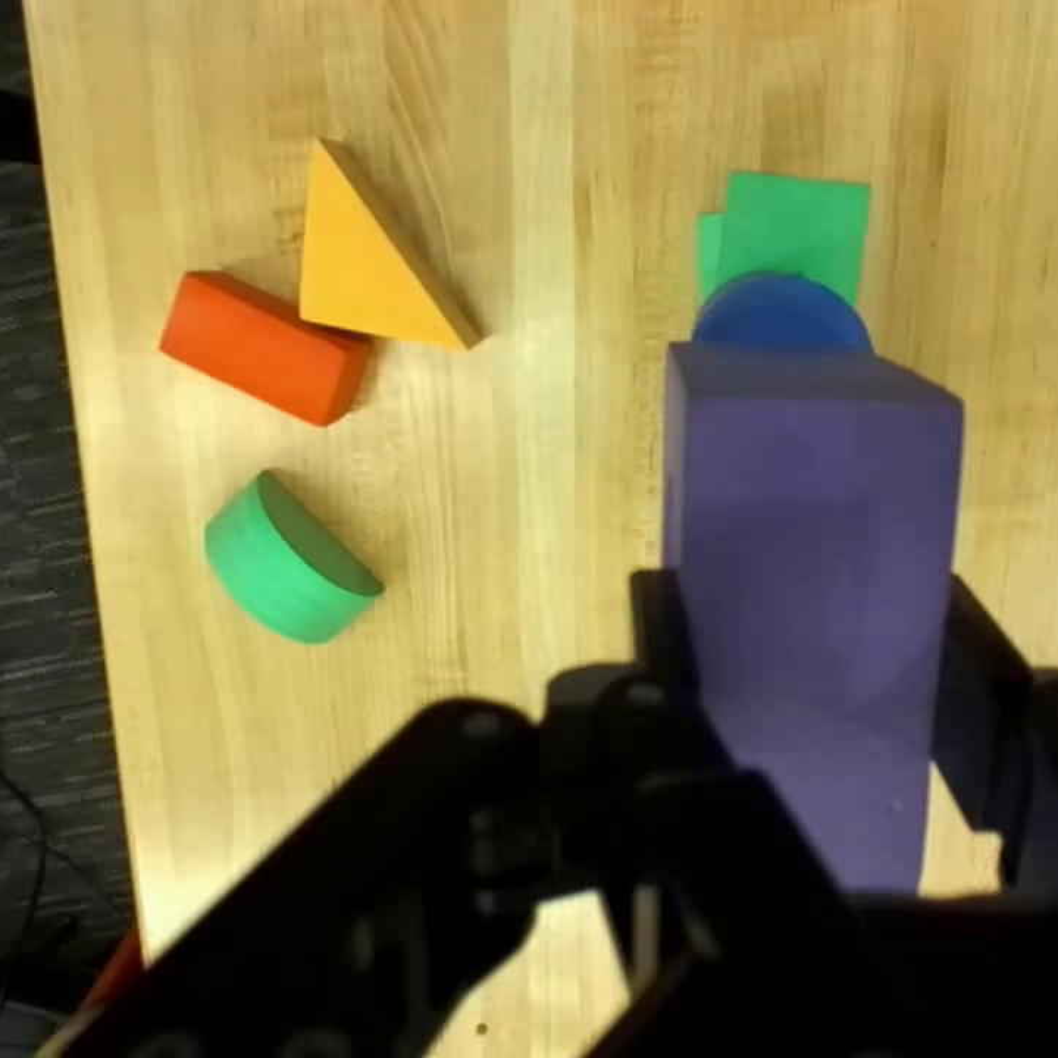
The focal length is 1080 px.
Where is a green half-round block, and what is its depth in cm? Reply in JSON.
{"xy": [287, 567], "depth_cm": 47.4}
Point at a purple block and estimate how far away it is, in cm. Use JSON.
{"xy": [816, 438], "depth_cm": 15.2}
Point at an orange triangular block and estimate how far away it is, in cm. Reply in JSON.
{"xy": [371, 291], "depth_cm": 44.4}
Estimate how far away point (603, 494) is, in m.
0.500
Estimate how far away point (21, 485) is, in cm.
136.7
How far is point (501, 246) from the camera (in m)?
0.474
